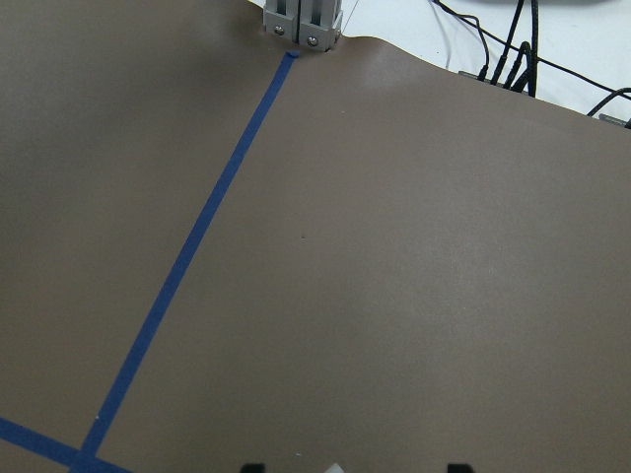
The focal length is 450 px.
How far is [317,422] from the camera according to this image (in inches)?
11.31

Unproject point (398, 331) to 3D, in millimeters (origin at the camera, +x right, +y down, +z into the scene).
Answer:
(58, 67, 317)

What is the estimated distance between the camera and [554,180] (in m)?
0.39

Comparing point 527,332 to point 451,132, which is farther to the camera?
point 451,132

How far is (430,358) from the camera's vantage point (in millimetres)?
311

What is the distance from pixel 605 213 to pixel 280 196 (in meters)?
0.27

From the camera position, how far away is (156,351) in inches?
11.72

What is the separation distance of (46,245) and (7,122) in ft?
0.40

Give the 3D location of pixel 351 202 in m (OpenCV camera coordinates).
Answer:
(0.028, -0.026, 0.360)

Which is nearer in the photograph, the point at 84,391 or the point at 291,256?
the point at 84,391

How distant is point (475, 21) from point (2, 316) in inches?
24.86

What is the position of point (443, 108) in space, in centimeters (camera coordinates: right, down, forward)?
(11.5, -11.4, 41.1)

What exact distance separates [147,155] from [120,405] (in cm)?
18.9

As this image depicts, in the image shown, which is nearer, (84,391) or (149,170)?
(84,391)

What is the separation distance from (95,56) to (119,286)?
222 millimetres

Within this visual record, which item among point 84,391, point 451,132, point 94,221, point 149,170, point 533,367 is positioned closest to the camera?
point 84,391

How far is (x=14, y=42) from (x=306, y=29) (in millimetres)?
260

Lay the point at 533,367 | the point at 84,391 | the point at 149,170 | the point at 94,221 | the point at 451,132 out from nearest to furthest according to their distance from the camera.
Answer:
the point at 84,391, the point at 533,367, the point at 94,221, the point at 149,170, the point at 451,132

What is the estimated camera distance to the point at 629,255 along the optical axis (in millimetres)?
360

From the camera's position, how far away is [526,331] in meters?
0.33

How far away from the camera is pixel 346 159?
0.38 meters

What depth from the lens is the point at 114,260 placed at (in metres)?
0.32

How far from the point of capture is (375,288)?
330 millimetres
